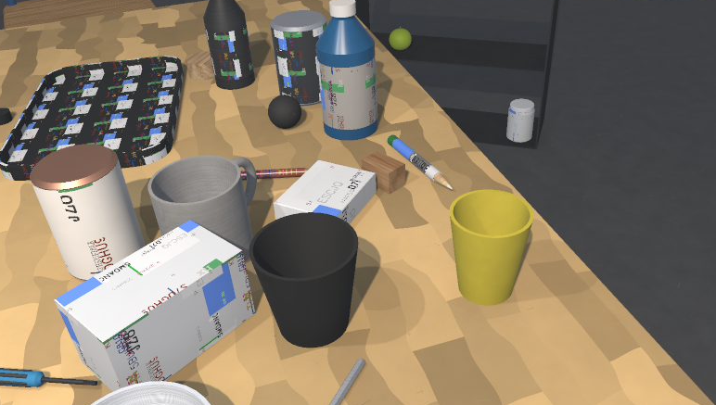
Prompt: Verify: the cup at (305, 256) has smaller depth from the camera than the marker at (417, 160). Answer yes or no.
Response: yes

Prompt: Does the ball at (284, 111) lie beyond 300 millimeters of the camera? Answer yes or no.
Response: yes

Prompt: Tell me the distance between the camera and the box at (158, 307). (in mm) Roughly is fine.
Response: 468 millimeters

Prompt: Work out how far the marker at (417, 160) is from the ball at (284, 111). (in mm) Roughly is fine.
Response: 188 millimeters

